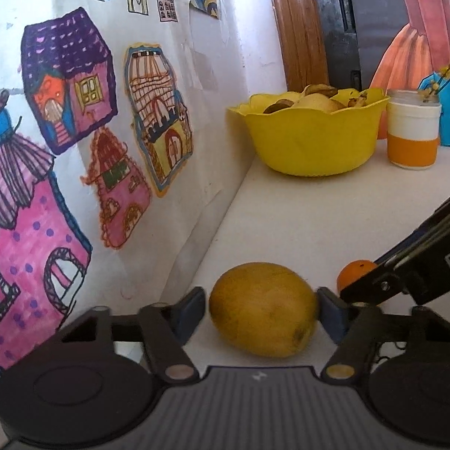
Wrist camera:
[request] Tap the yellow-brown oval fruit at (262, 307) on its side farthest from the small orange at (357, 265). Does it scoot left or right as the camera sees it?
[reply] Right.
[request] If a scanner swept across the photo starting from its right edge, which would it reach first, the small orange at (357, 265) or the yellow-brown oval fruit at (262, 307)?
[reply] The small orange.
